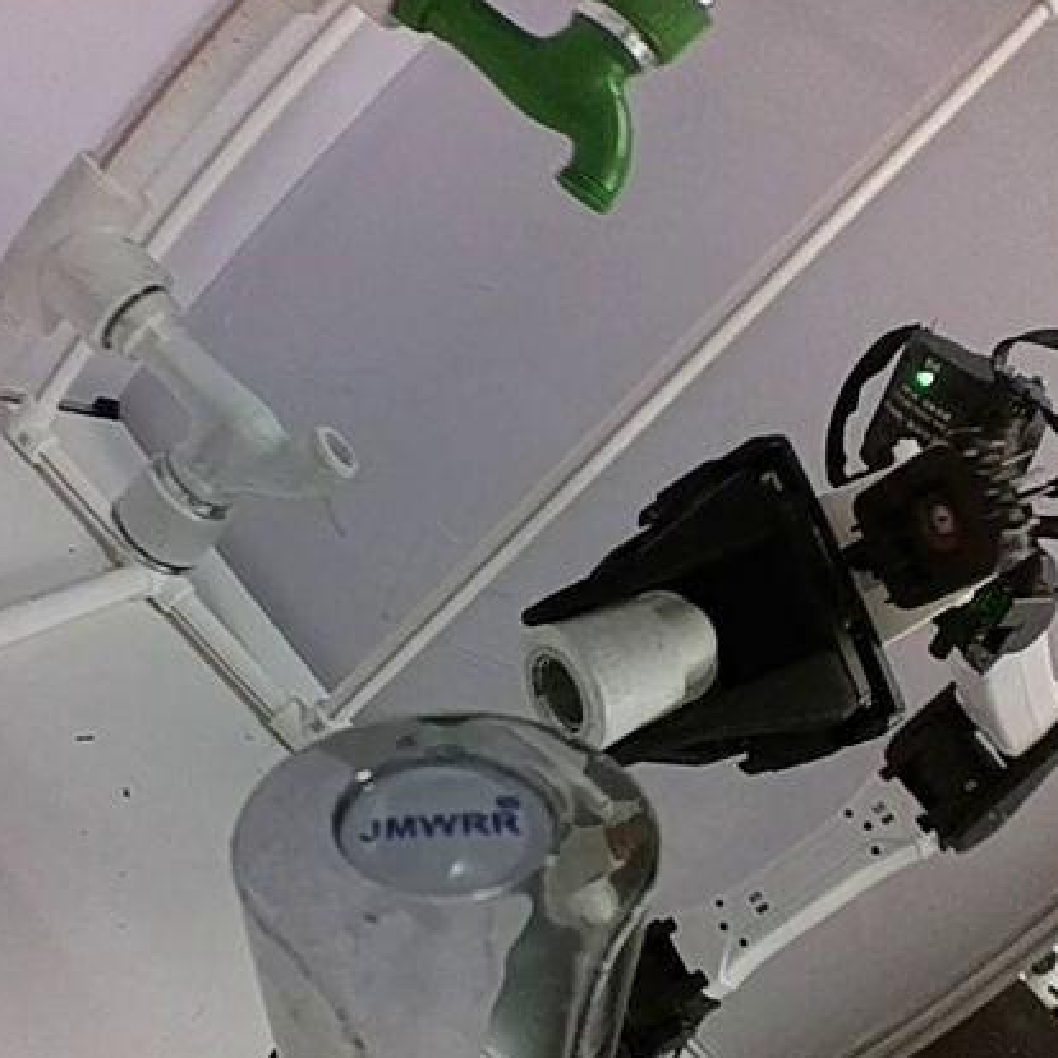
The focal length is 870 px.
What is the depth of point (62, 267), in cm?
26.5
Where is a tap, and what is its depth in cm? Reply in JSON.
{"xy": [640, 19], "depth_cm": 22.1}
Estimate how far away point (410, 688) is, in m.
0.826
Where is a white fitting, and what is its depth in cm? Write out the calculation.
Pixel: (622, 665)
Edges: (605, 610), (641, 727)
Size in the image = sqrt((641 - 605)^2 + (727 - 610)^2) = 122 px
Actual size ≈ 3.3 cm
Distance from the camera = focal length * actual size / size in the image = 870 * 3.3 / 122 = 23.5 cm
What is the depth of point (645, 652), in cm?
22.9
